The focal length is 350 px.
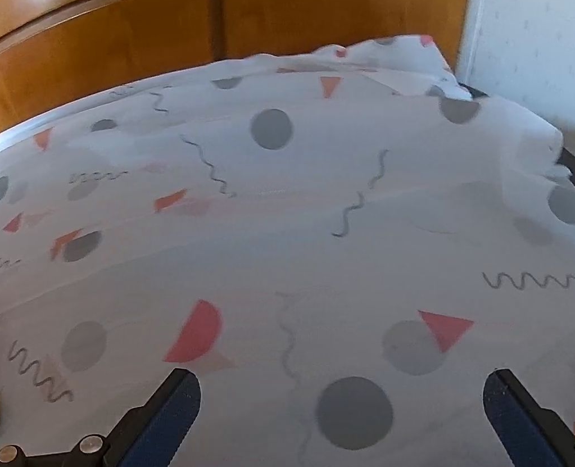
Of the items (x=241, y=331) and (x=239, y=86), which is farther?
(x=239, y=86)

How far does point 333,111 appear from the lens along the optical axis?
9.22 inches

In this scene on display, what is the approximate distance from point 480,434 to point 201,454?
11.3 centimetres

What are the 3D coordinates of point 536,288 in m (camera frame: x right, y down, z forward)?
(0.142, 0.029, 0.159)

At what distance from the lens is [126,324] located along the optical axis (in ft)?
0.53

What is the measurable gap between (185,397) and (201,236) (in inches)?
4.71

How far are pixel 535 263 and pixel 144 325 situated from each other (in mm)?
227

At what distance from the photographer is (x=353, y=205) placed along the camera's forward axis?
0.711ft

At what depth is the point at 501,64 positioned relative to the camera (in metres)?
0.41

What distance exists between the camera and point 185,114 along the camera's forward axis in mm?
312

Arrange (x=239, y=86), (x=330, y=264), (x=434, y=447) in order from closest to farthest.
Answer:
(x=434, y=447) → (x=330, y=264) → (x=239, y=86)

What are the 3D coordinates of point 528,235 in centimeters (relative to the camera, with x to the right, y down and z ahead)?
(16.0, -0.2, 19.1)

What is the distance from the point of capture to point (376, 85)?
33.6 centimetres

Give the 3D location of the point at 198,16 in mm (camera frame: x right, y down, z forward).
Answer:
(-125, -282, 375)

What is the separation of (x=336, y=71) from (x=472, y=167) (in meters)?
0.21

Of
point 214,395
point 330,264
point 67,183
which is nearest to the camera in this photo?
point 214,395

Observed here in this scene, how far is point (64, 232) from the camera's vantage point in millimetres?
224

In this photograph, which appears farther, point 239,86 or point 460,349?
point 239,86

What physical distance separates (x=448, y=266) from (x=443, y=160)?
0.09m

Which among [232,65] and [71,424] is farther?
[232,65]

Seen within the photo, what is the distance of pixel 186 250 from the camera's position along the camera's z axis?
0.651ft

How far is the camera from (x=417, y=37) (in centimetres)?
33.8

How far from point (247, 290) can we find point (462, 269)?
0.12 metres
